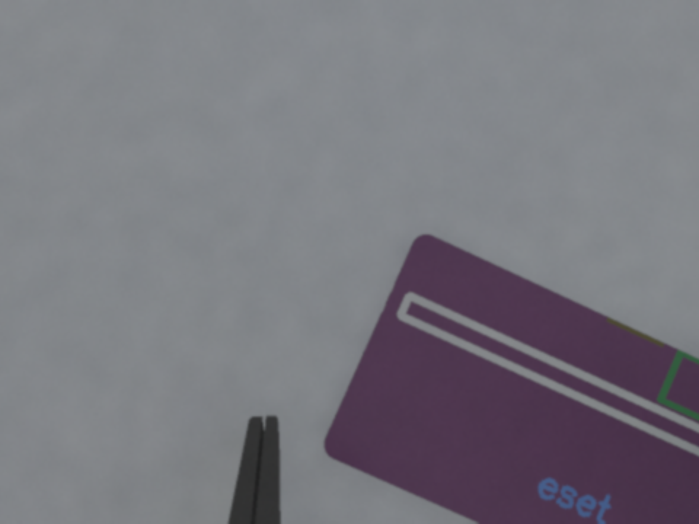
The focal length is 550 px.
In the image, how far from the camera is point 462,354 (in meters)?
0.12

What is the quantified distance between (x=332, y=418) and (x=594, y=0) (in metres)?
0.11

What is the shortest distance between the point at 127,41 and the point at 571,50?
0.10m

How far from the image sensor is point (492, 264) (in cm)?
12.6

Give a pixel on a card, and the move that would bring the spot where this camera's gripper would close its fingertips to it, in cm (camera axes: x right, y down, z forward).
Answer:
(530, 403), offset (5.7, 0.0, 1.9)

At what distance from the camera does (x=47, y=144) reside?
0.376ft

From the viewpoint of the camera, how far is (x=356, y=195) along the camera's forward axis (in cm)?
12.3

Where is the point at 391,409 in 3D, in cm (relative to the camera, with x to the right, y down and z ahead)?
(0.9, 3.3, 12.3)

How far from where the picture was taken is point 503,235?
128 millimetres

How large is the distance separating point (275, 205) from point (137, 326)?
4.0 cm

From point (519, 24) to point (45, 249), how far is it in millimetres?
117

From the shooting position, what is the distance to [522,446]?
0.13m

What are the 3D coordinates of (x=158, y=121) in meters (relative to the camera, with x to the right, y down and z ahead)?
(-0.042, -0.031, 0.118)

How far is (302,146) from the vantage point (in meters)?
0.12

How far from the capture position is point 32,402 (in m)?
0.11
